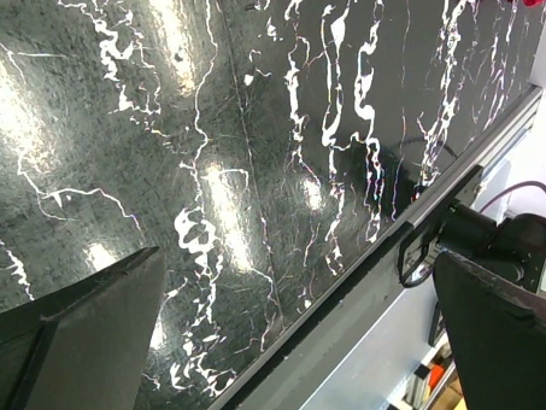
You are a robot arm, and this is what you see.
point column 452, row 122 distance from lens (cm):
51.5
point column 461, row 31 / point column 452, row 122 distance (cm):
11.3
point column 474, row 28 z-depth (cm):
44.8
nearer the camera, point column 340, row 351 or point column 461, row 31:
point column 461, row 31
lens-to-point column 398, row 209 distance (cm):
51.2
